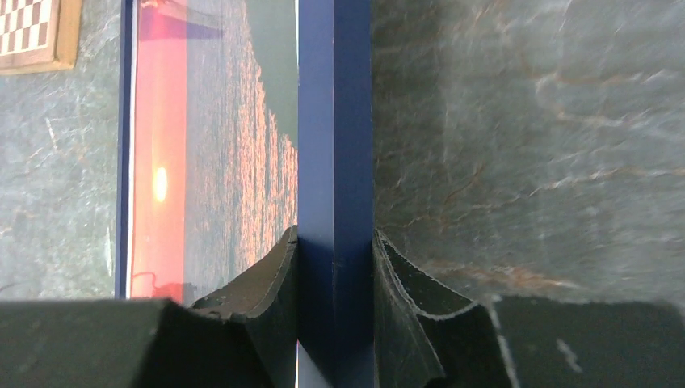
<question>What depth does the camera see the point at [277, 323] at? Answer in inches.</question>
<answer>The point at [277, 323] sits about 2.6 in away.</answer>
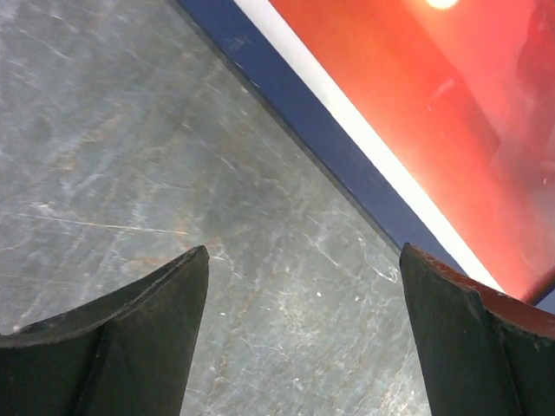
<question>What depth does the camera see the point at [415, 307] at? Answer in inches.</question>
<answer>The point at [415, 307] sits about 5.0 in away.</answer>
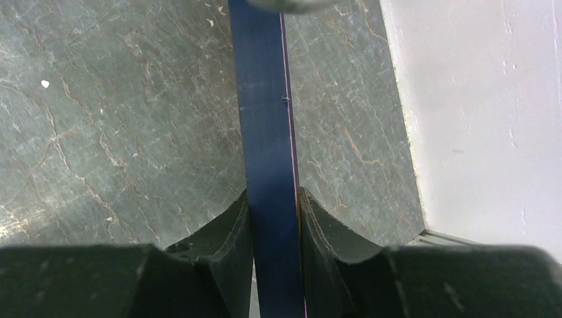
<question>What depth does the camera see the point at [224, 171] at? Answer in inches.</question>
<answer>The point at [224, 171] sits about 15.7 in away.</answer>
